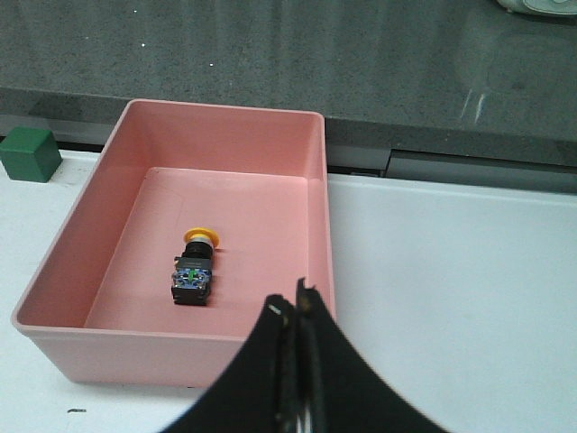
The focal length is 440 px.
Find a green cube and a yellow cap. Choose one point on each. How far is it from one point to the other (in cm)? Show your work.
Green cube: pixel (31, 157), depth ≈ 54.4 cm
Yellow cap: pixel (193, 232), depth ≈ 47.8 cm
Difference in the image plane ≈ 22.7 cm
Depth difference = 54.4 - 47.8 = 6.6 cm
Total distance = sqrt(difference in the image plane^2 + depth difference^2) = sqrt(22.7^2 + 6.6^2) = 23.6 cm
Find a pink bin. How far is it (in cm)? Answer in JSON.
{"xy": [239, 171], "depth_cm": 60.7}
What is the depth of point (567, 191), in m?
0.630
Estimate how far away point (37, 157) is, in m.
0.550
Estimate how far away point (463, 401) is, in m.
0.404
